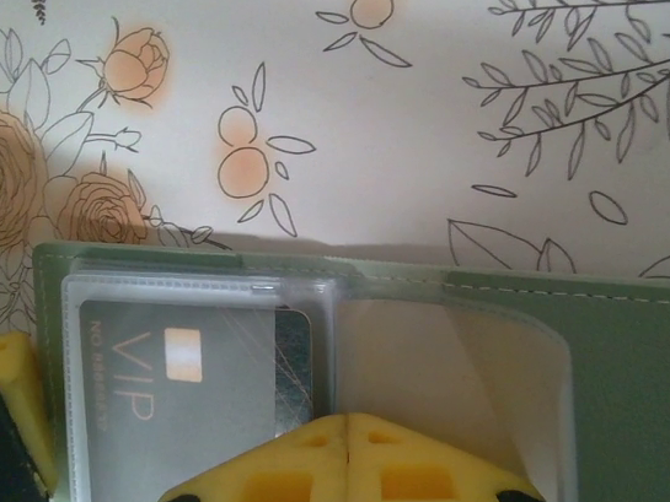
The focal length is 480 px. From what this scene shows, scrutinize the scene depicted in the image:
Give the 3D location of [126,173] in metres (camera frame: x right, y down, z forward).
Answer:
(-0.051, -0.019, 0.117)

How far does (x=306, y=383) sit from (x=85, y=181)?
3.00 inches

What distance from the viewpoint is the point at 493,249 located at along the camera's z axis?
0.288 ft

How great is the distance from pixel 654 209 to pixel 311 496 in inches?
2.78

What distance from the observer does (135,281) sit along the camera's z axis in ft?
0.347

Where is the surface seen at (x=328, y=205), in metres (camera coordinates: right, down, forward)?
(-0.001, -0.009, 0.099)

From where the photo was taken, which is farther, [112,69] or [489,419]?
[112,69]

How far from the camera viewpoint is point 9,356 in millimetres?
110

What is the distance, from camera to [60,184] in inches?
4.89

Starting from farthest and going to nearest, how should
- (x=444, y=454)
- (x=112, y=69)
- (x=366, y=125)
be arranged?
(x=112, y=69), (x=366, y=125), (x=444, y=454)

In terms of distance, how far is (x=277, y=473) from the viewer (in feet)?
0.232

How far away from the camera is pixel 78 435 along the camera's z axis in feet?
0.368

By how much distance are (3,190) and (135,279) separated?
0.193 ft

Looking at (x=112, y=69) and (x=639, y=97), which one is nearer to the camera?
(x=639, y=97)

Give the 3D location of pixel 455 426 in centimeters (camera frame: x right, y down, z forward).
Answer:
(2.3, 3.4, 9.2)

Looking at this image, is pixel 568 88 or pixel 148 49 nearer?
pixel 568 88

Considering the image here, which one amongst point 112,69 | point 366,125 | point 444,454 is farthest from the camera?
point 112,69

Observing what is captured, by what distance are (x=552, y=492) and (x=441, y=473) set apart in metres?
0.032

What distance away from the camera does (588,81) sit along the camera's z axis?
81 mm

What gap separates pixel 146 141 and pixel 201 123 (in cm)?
1.6

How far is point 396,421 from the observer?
0.316ft

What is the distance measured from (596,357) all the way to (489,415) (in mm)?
22

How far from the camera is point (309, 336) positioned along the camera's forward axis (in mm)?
98
